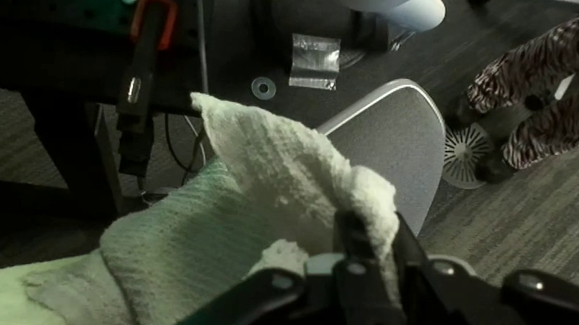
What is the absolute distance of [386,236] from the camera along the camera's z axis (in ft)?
0.491

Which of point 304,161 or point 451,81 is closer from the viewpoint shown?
point 304,161

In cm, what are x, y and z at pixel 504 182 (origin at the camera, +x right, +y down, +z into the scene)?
(66.6, 6.3, 165.3)

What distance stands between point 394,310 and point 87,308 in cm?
18.6

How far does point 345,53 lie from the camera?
0.437 meters

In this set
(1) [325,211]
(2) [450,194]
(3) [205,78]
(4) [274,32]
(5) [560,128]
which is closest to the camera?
(1) [325,211]

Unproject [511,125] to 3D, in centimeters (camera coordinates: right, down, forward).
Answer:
(71.1, -11.9, 171.4)

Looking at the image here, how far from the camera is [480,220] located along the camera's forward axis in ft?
5.243

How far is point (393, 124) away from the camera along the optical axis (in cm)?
35.1

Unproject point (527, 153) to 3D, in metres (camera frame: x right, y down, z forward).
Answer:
(0.691, -0.025, 1.554)

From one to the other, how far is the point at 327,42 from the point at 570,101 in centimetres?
124.1

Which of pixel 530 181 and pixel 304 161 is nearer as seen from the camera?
pixel 304 161

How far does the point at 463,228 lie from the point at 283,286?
1.556m

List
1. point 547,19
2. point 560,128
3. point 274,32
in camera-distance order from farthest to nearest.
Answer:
point 547,19
point 560,128
point 274,32

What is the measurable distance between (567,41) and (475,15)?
1.601 feet

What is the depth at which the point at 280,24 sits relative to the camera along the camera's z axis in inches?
16.90

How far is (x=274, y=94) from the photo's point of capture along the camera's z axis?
415 mm

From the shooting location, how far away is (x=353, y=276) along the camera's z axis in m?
0.124

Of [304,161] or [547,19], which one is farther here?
[547,19]

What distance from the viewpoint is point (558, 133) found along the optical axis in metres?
1.468

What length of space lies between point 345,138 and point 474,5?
5.468ft

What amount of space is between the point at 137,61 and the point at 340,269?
267 millimetres

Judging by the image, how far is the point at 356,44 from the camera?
0.442m
